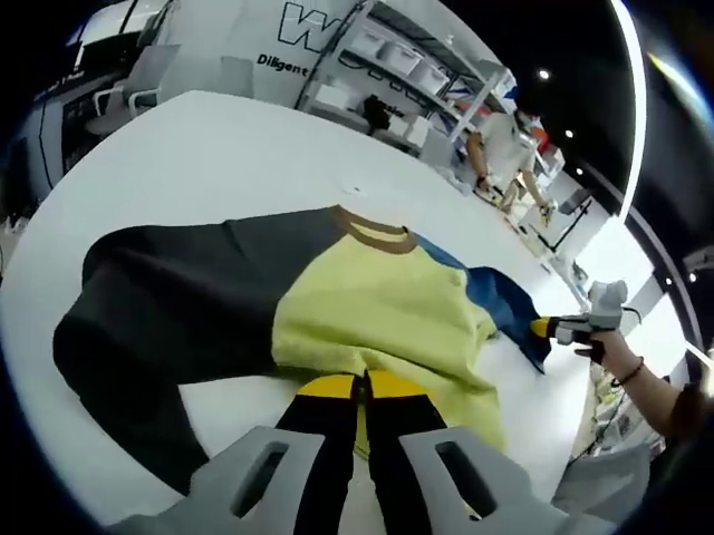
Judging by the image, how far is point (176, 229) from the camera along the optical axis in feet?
0.503

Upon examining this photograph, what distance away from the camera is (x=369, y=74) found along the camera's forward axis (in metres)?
1.895

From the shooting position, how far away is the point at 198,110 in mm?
363

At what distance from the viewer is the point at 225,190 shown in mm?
230

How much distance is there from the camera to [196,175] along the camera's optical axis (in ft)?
0.725

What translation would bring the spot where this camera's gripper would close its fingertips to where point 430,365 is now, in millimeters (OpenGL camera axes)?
(46, -12, -13)

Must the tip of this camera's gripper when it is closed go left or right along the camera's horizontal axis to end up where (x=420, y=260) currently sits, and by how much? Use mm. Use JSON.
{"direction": "right", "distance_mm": 81}

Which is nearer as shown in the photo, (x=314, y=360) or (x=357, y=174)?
(x=314, y=360)

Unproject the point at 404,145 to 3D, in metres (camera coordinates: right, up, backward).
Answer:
(0.470, 1.363, -2.377)

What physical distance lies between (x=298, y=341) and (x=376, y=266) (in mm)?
146

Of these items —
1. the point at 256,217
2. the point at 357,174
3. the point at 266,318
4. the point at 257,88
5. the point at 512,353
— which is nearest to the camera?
the point at 266,318

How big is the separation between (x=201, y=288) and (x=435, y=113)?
10.486 feet

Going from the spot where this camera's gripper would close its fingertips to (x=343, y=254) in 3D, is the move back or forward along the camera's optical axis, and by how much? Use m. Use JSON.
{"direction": "forward", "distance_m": 0.120}

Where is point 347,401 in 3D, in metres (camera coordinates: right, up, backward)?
(-0.006, -0.053, -0.082)

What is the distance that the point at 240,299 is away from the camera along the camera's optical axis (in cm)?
15.0

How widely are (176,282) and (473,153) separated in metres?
1.583

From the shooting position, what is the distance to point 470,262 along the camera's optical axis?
0.428m

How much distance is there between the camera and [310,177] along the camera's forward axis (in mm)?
347

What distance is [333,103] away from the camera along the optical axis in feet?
5.146

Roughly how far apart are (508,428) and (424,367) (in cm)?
17.3

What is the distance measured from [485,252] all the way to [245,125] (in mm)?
643

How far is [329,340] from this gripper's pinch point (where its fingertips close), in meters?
0.020

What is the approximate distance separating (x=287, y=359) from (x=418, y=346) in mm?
81

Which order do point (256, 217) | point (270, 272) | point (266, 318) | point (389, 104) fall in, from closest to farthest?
point (266, 318), point (270, 272), point (256, 217), point (389, 104)

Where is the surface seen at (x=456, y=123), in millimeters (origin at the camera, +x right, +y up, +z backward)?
(1229, 1873, -2490)

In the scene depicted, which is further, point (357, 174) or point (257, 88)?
point (257, 88)

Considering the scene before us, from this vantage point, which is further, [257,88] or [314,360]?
[257,88]
